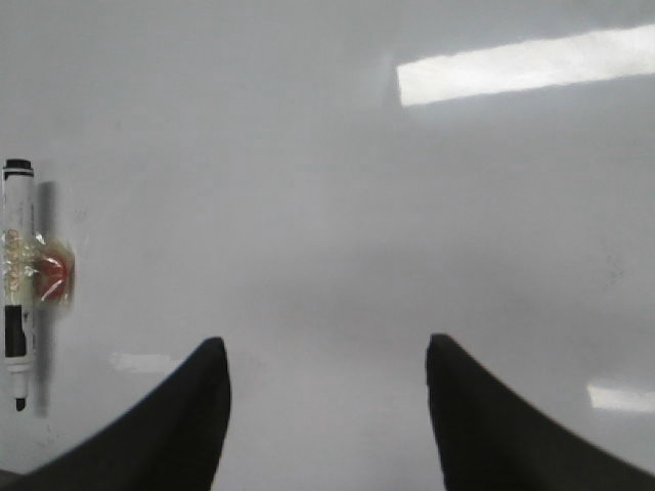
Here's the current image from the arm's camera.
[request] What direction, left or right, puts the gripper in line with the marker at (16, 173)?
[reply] left
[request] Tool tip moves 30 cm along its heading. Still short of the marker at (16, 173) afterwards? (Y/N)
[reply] N
